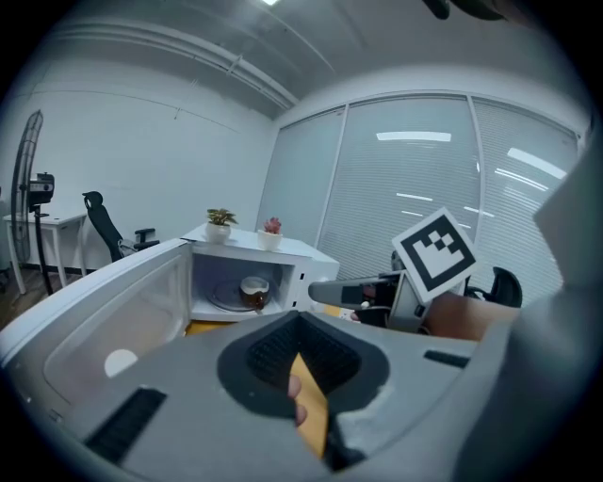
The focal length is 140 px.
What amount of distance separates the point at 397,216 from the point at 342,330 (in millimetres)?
1010

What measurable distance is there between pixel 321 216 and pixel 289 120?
5.450ft

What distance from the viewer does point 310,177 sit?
138.1 centimetres

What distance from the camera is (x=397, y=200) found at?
0.836m

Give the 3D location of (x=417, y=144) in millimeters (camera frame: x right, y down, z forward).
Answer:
(831, -684, 716)

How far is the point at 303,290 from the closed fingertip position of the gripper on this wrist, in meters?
0.345

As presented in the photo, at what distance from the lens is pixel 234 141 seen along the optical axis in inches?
63.70

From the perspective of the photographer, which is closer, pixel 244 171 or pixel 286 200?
pixel 286 200

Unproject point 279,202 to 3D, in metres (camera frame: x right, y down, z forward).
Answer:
(-0.258, -0.469, 1.702)

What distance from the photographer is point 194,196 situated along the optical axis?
58.63 inches

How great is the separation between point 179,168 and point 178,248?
1855mm

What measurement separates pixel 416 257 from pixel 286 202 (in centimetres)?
158.7

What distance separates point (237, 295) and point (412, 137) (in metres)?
1.431

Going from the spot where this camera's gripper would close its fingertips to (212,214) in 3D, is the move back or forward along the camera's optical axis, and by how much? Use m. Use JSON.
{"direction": "forward", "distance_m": 0.164}

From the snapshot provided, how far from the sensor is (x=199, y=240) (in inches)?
11.44

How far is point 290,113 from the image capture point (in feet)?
5.593

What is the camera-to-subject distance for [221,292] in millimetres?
451

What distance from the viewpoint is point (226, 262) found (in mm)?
570

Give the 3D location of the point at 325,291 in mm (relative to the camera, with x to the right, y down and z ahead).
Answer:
(33, 66, 177)

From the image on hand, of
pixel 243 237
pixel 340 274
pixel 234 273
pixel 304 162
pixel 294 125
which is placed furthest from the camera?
pixel 294 125

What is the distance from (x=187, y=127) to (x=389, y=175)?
2.298 meters

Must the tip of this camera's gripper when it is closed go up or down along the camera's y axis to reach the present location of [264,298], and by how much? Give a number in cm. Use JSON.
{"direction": "down", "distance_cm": 13.0}

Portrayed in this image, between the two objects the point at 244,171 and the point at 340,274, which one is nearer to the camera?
the point at 340,274

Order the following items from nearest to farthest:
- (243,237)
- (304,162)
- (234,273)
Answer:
(243,237), (234,273), (304,162)

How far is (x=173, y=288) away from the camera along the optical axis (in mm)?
230

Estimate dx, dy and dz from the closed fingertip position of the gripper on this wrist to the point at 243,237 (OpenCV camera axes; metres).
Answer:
(-0.189, -0.064, 0.325)

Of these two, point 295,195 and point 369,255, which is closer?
point 369,255
